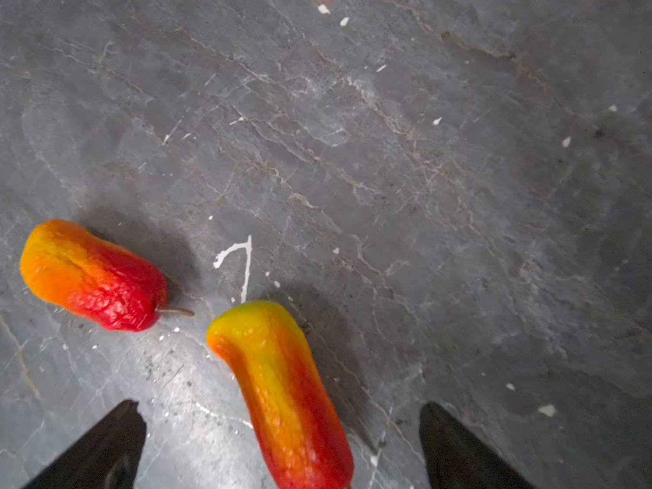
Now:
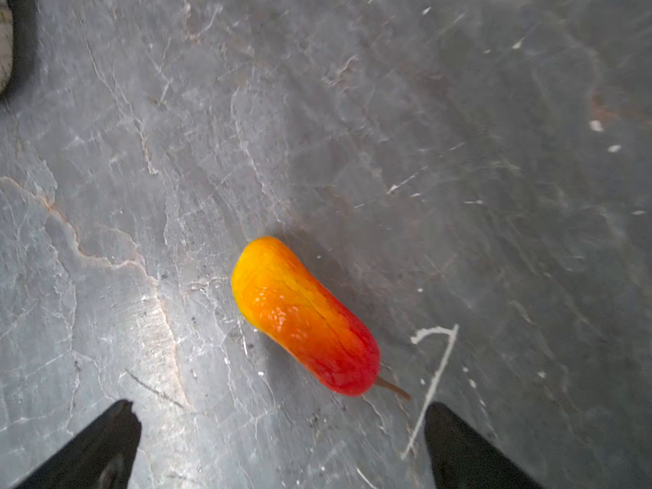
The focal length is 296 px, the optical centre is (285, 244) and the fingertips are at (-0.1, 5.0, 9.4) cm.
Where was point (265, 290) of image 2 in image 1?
[36, 263]
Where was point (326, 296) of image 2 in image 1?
[89, 249]
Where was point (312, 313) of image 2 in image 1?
[69, 267]
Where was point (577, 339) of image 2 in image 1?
[359, 205]
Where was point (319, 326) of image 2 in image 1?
[74, 276]
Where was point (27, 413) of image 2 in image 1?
out of view
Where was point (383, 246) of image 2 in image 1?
[170, 192]
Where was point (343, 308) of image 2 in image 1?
[108, 254]
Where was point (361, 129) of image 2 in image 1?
[128, 100]
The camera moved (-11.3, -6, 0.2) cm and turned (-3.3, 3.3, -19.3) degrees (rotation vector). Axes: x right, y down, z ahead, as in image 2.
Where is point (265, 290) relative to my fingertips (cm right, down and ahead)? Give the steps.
Same point in image 1: (36, 263)
Lens distortion: small
Without the rotation = (36, 263) rotated by (3.3, -3.3, 19.3) degrees = (15, 156)
Disparity in x = 15 − 265 = -250 px
Pixels from centre = 15 − 285 = -270 px
Depth = (focal length × move right − pixels from centre × move ahead) / disparity = (296 × (-11.3) − (-270) × 0.2) / (-250) = (-3344.8 − (-54)) / (-250) = -3290.8 / (-250) = 13.2 cm
Right of the camera ≈ -0.9 cm
Down from the camera ≈ 1.9 cm
Offset = (right, down, depth) − fingertips = (-0.9, 1.9, 13.2) − (-0.1, 5.0, 9.4) = (-0.8, -3.1, 3.8) cm
Is that point where the fingertips would close? no
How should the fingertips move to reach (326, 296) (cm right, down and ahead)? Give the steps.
Same point in image 1: (89, 249)
Lens distortion: small
Without the rotation = (89, 249) rotated by (3.3, -3.3, 19.3) degrees = (75, 161)
Disparity in x = 75 − 326 = -251 px
Pixels from centre = 75 − 285 = -210 px
Depth = (focal length × move right − pixels from centre × move ahead) / disparity = (296 × (-11.3) − (-210) × 0.2) / (-251) = (-3344.8 − (-42)) / (-251) = -3302.8 / (-251) = 13.2 cm
Right of the camera = (x − centre x) × depth / focal length = (326 − 285) × 13.2 / 296 = 1.8 cm
Down from the camera = (y − centre y) × depth / focal length = (296 − 244) × 13.2 / 296 = 2.3 cm
Offset = (right, down, depth) − fingertips = (1.8, 2.3, 13.2) − (-0.1, 5.0, 9.4) = (1.9, -2.7, 3.8) cm
Is that point where the fingertips would close? no
